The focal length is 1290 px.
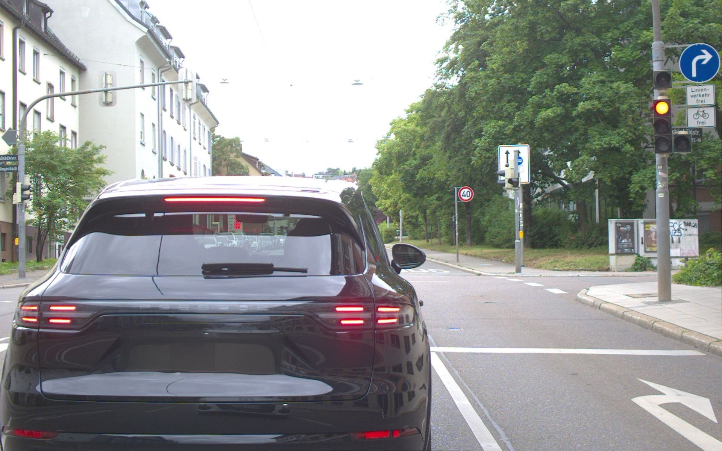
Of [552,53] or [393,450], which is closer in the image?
[393,450]

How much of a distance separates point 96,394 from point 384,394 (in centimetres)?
119

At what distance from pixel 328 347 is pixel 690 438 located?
4.36 meters

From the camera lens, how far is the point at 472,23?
5360cm

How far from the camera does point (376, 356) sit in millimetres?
5488

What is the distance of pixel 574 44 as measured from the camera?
139ft

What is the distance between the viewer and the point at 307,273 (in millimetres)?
5491

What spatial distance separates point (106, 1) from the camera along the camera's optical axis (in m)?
68.7

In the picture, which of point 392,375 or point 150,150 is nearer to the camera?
point 392,375

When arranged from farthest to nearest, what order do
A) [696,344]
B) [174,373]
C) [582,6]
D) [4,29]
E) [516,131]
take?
[4,29], [516,131], [582,6], [696,344], [174,373]

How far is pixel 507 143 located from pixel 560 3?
497cm

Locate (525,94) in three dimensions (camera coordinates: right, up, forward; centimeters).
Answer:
(574, 431, 4419)

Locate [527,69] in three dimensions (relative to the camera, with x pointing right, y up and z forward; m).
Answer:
(5.86, 5.22, 44.77)

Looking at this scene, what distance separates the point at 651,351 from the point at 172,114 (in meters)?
65.6

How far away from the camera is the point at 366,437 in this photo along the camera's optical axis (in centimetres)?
534

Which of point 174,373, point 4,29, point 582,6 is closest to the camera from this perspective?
point 174,373

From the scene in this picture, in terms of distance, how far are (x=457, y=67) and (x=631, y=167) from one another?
37.8 feet

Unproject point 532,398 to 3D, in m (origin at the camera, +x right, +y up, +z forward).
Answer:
(1.42, -1.44, 10.55)

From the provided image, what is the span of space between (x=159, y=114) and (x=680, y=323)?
58.9m

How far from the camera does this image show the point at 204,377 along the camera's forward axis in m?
5.26

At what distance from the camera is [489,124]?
2034 inches

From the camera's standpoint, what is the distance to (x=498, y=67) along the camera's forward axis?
174 ft

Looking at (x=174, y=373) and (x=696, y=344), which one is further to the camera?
(x=696, y=344)
